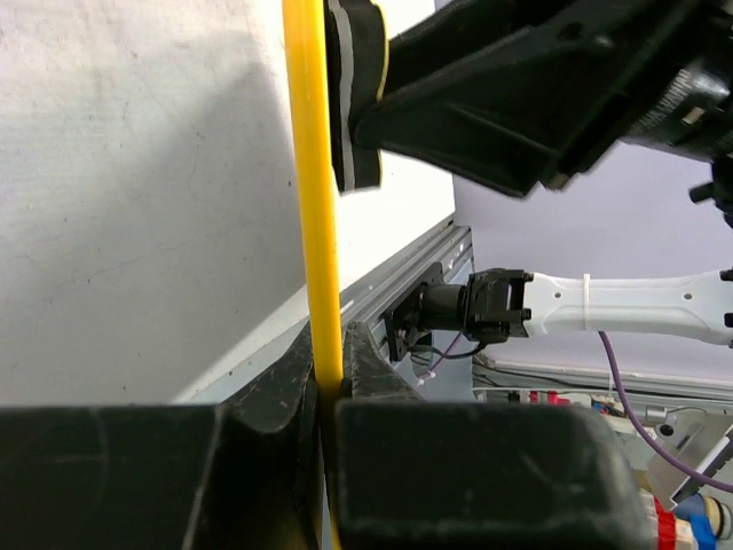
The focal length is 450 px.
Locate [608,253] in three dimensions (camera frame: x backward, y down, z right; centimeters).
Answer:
(-75.7, -4.3, 42.5)

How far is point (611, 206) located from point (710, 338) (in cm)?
34.8

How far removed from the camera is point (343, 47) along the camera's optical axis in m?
0.143

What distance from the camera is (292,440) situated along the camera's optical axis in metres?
0.064

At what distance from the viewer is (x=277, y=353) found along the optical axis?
0.361 metres

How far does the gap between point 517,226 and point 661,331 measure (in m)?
0.376

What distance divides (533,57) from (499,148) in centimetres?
3.8

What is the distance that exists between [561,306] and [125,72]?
17.94 inches

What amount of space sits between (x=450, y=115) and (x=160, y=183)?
0.580ft

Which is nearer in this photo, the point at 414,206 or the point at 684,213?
the point at 414,206

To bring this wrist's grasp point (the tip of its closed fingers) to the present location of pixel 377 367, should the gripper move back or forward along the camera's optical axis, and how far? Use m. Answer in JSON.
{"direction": "back", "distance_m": 0.048}

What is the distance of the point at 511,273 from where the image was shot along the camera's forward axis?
1.751 feet

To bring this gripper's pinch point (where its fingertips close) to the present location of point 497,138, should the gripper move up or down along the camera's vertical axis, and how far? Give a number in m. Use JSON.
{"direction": "up", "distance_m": 0.072}

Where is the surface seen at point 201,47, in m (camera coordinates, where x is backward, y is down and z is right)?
(-0.286, -0.149, -0.101)

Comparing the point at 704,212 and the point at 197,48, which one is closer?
the point at 197,48

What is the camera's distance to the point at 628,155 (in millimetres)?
690

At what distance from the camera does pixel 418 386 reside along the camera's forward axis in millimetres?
634

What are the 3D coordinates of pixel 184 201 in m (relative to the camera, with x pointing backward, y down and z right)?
(-0.276, -0.048, -0.107)

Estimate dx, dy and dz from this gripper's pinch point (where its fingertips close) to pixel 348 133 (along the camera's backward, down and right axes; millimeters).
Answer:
(-15, -70, 2)

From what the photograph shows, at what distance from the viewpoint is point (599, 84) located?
15.5 centimetres

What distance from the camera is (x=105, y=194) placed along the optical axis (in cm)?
23.1

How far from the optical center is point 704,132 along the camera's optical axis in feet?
0.653

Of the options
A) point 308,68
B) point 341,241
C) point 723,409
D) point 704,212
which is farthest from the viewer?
point 723,409

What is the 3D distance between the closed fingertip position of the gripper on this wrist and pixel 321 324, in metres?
0.062

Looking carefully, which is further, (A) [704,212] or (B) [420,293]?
(A) [704,212]

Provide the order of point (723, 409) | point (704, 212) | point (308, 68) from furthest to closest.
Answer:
point (723, 409), point (704, 212), point (308, 68)

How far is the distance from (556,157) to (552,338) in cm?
74.1
